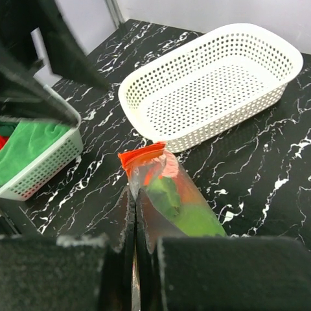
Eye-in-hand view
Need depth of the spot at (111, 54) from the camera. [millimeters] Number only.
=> 831
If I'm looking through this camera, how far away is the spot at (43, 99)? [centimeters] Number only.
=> 21.1
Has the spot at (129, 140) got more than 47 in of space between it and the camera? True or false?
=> false
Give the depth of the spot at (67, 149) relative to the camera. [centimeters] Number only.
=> 55.9
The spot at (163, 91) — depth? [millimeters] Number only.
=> 651
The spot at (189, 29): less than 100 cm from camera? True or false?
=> true
